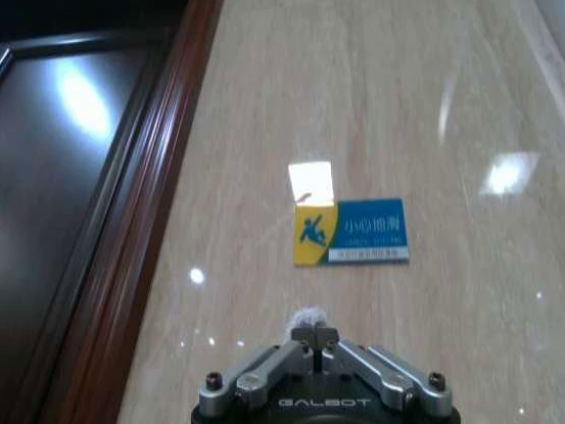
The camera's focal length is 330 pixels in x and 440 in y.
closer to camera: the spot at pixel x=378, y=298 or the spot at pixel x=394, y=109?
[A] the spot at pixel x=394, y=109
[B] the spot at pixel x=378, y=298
B
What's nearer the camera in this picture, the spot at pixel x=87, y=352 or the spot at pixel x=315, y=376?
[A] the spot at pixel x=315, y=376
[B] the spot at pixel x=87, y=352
A
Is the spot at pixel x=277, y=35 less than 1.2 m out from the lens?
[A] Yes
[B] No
A
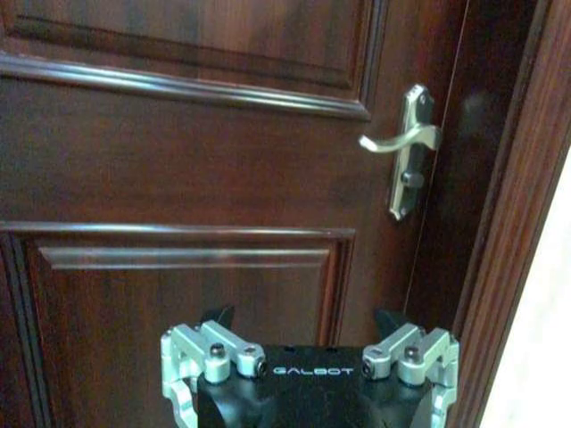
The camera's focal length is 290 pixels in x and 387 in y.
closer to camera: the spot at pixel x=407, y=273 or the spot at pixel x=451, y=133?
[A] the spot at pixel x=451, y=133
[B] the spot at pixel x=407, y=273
A
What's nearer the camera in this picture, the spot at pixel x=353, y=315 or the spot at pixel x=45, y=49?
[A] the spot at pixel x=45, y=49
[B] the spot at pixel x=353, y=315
A
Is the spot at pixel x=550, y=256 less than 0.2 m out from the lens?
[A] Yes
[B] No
B
